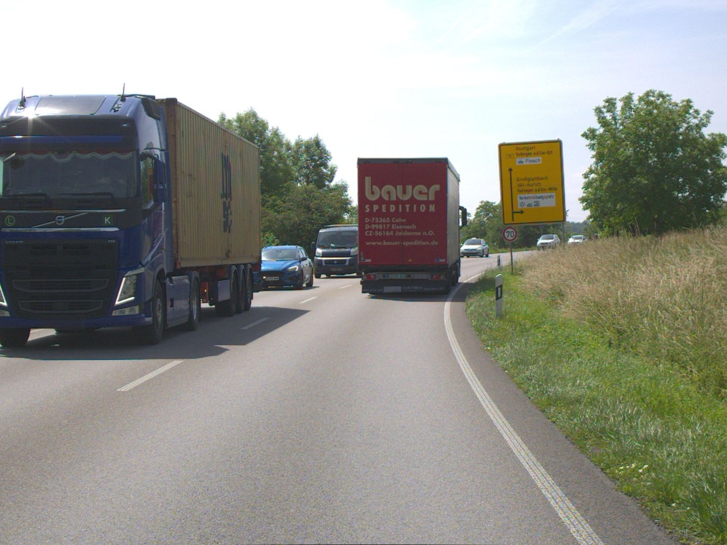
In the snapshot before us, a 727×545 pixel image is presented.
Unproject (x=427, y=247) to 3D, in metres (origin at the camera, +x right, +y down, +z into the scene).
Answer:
(1.77, -0.68, 43.12)

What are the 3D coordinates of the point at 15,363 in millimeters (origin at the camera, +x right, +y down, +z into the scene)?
(-4507, 1167, 20125)

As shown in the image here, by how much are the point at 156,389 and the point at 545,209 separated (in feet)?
151

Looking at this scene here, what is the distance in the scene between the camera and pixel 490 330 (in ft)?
89.5

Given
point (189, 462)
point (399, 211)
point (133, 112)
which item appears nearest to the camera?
point (189, 462)

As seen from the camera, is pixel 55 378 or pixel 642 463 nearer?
pixel 642 463

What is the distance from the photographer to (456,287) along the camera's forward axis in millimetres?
45435

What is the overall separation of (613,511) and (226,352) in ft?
44.0

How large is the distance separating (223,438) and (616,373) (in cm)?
632

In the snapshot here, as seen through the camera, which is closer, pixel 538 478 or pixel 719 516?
pixel 719 516

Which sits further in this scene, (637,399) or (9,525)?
(637,399)

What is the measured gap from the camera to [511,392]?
1629 cm

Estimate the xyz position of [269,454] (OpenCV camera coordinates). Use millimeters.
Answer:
(-690, 1323, 11370)

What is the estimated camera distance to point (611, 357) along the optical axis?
20.2m

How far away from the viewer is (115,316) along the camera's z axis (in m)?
23.8

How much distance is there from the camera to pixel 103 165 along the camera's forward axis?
25933 mm

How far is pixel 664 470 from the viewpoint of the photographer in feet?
33.6

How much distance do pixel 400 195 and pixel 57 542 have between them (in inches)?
1394

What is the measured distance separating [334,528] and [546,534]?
1.13 m

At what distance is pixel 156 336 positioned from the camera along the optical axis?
2558 cm

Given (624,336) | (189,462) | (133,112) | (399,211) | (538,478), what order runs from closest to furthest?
(538,478) < (189,462) < (624,336) < (133,112) < (399,211)

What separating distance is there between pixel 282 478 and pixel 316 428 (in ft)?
9.49

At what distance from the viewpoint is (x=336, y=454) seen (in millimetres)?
11390
